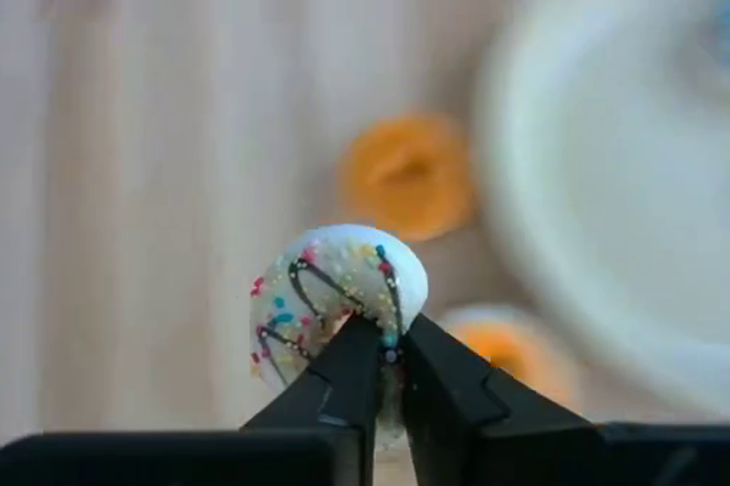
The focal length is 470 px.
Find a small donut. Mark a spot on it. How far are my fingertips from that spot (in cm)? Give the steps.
Where the fingertips would meet: pixel (395, 334), depth ≈ 10.9 cm
Small donut: pixel (405, 181), depth ≈ 16.9 cm
Ahead = object depth - fingertip depth = 16.9 - 10.9 = 6.0 cm
Right of the fingertips ≈ 0.9 cm
Down from the fingertips ≈ -4.5 cm
Total distance = √(ahead² + right² + down²) = √(6.0² + 0.9² + (-4.5)²) = 7.6 cm
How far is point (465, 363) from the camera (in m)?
0.08
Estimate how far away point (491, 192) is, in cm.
18.2
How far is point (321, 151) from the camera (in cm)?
19.0
